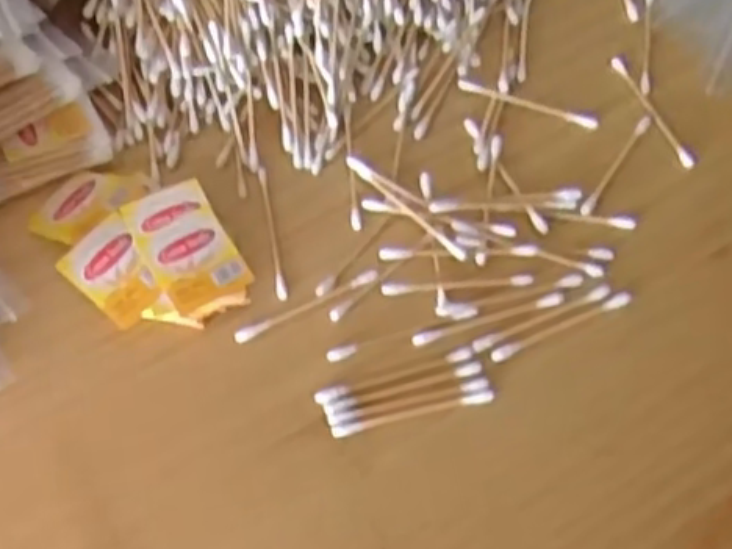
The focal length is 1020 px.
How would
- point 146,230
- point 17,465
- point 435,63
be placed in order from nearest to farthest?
point 17,465, point 146,230, point 435,63

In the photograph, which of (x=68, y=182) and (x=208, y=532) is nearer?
(x=208, y=532)

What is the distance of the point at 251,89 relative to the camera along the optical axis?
49.5 centimetres

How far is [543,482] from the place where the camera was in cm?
44.6

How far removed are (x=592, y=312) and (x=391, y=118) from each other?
0.135m

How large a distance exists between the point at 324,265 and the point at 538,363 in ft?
0.341

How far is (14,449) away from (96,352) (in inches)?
2.15

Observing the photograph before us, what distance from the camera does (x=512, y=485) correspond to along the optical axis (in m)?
0.443

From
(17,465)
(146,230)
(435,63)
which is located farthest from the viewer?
(435,63)

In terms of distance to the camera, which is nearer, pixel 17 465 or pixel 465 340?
pixel 17 465

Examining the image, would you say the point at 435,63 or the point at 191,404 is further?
the point at 435,63

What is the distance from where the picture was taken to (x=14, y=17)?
0.438 metres

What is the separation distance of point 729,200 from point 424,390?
193mm

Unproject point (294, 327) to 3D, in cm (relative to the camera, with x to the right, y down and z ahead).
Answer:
(-3.3, 2.4, 45.9)

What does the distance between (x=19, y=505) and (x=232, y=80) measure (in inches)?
8.78

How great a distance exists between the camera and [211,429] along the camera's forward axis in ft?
1.413

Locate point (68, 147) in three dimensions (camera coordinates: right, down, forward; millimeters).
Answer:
(-143, -61, 475)

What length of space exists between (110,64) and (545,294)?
0.237 m

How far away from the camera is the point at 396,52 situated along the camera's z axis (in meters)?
0.539

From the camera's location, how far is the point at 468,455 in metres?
0.445

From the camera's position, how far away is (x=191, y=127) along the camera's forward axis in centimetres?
50.1

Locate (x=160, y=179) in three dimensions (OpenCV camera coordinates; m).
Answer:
(-0.100, -0.046, 0.487)

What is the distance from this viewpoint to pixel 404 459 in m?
0.440
